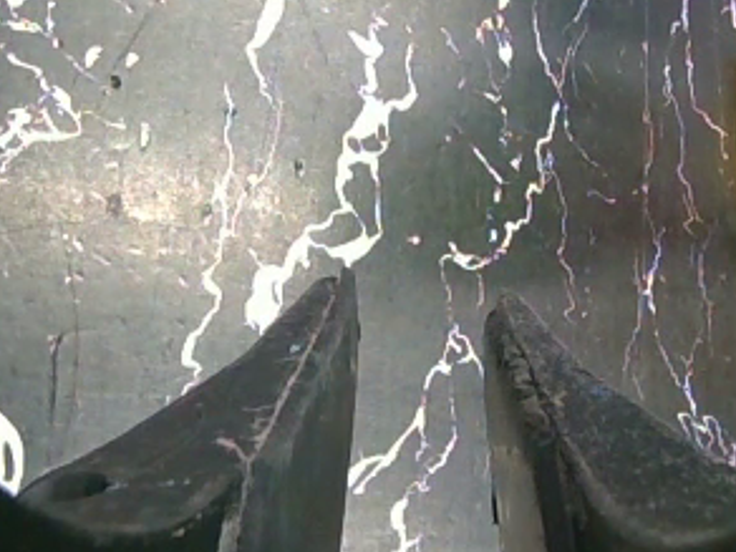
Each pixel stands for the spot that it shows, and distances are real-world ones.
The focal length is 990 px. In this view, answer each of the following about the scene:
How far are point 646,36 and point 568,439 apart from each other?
13.41 inches

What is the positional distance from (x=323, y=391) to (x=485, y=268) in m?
0.248

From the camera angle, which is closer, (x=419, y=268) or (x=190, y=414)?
(x=190, y=414)

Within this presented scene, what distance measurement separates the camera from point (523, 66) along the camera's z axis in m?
0.367

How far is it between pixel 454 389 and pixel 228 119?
0.121 m

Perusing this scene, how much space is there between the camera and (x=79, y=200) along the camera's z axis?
29.9cm

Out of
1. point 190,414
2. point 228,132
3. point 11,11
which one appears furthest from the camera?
point 228,132

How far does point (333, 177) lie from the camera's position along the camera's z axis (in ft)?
1.092

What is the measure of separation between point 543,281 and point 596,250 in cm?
2.8

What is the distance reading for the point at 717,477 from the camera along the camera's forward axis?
7.8 cm

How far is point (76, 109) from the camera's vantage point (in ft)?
0.983

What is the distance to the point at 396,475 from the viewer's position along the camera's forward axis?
1.104 ft

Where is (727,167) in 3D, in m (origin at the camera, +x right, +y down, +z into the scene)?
(0.152, -0.046, 0.407)

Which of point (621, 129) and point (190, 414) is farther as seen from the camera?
point (621, 129)

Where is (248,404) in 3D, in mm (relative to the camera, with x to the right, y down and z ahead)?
(-11, 12, 97)

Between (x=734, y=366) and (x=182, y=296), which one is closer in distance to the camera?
(x=182, y=296)

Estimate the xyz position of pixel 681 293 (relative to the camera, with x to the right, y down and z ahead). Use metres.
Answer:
(0.126, 0.007, 0.392)

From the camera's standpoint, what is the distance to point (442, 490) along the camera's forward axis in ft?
1.126

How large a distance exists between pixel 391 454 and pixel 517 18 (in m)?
0.167

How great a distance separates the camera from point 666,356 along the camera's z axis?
387mm

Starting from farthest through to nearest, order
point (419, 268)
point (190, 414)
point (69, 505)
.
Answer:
point (419, 268)
point (190, 414)
point (69, 505)

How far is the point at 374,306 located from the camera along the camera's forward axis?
33.7 cm

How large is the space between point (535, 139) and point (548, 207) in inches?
1.03
